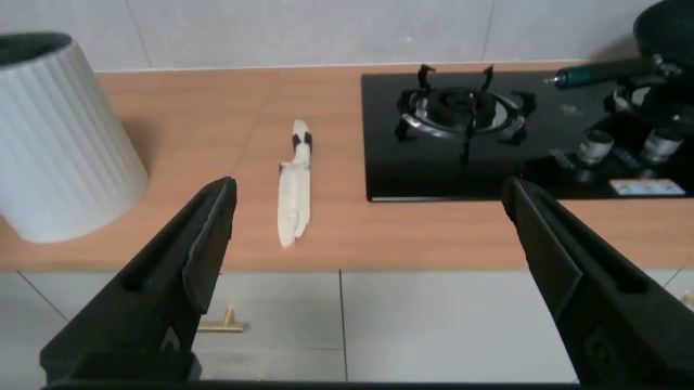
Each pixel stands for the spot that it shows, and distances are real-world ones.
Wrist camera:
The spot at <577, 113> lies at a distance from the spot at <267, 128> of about 508 mm.
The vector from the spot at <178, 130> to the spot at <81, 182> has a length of 188 mm.
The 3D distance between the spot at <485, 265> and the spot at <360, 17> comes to 634 mm.
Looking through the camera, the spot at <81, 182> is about 399 mm away.
